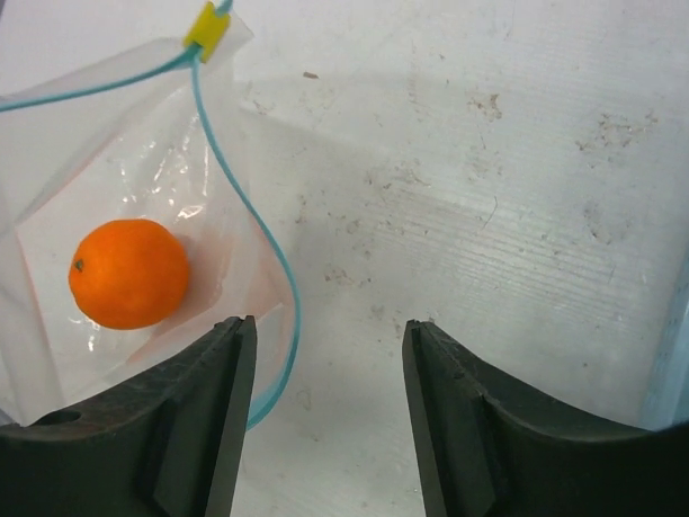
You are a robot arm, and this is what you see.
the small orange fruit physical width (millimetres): 72
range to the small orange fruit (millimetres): 300
